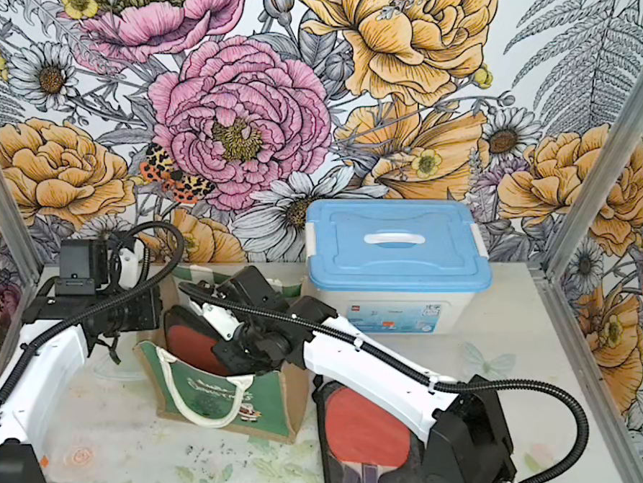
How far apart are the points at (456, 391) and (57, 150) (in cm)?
87.1
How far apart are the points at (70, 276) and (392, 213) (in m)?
0.70
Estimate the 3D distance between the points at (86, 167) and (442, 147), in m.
0.70
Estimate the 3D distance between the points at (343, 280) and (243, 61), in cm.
41.2
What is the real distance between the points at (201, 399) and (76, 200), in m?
0.52
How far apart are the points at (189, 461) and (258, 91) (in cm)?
66.0
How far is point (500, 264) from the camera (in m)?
1.26
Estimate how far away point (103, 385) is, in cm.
103.8
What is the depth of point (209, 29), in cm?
89.3
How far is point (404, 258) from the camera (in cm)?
101.2
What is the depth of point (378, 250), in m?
1.04
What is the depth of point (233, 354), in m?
0.82
